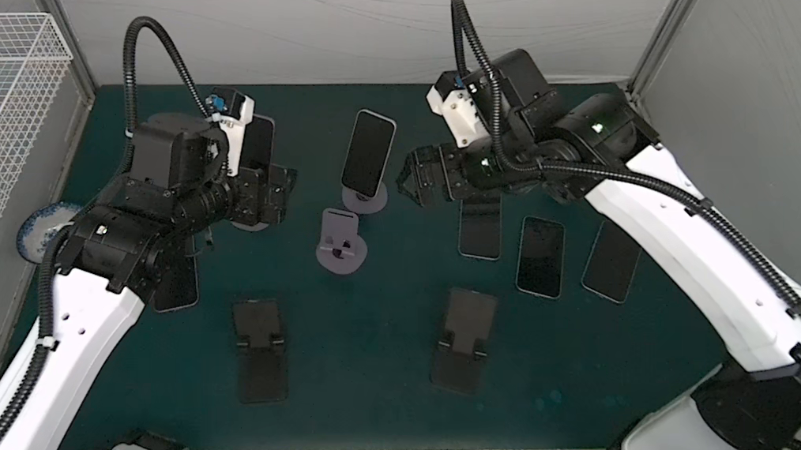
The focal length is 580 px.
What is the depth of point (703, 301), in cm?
46.1
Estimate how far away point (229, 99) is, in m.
0.621
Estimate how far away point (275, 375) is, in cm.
85.2
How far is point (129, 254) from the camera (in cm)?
47.7
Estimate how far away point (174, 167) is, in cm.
51.8
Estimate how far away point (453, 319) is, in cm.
81.6
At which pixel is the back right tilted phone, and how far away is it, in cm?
(539, 269), 95.6 cm
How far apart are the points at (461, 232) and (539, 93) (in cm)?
51.1
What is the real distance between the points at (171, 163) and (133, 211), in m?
0.062
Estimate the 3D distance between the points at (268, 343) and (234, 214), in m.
0.296
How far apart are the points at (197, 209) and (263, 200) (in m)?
0.097
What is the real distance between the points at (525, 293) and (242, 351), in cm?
46.1
